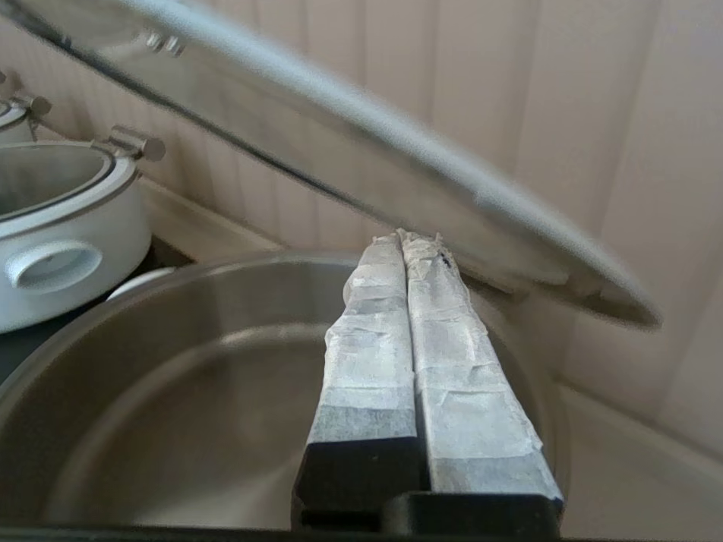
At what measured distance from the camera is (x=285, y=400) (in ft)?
1.25

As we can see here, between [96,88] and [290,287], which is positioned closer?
[290,287]

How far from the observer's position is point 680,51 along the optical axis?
258 millimetres

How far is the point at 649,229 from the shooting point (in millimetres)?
303

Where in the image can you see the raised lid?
(361, 149)

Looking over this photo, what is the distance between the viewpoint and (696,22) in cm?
25.0

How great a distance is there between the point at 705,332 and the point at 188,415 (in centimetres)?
35.8

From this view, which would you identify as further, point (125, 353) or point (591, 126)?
point (125, 353)

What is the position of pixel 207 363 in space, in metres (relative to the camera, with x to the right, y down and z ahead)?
(-0.125, 0.075, 0.394)

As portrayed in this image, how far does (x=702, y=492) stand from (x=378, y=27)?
0.41 m

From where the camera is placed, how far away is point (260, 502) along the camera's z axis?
317 mm

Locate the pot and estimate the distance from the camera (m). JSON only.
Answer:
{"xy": [178, 392], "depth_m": 0.374}

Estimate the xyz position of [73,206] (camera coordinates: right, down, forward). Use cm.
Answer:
(-28.3, -6.3, 47.6)

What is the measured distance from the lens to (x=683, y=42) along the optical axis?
256mm

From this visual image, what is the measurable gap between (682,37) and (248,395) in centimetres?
36.3

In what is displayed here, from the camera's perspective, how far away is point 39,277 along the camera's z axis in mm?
459

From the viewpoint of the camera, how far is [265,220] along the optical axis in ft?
1.95

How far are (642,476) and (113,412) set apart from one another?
0.38 meters

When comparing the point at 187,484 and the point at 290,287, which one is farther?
the point at 290,287
